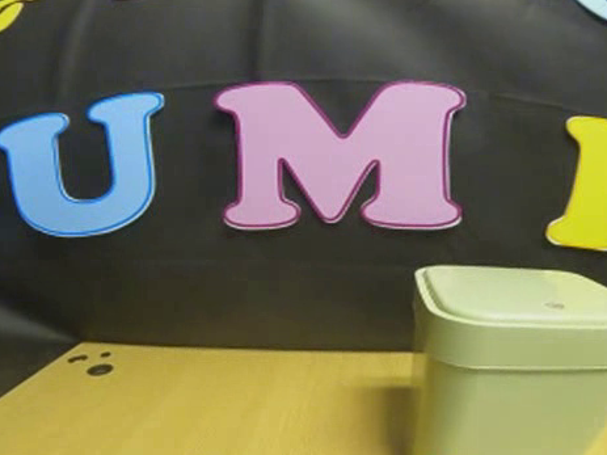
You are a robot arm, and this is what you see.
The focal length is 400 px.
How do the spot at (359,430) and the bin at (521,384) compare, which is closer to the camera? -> the bin at (521,384)
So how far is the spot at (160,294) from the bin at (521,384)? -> around 24.7 inches
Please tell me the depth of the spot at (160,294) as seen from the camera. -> around 27.6 inches
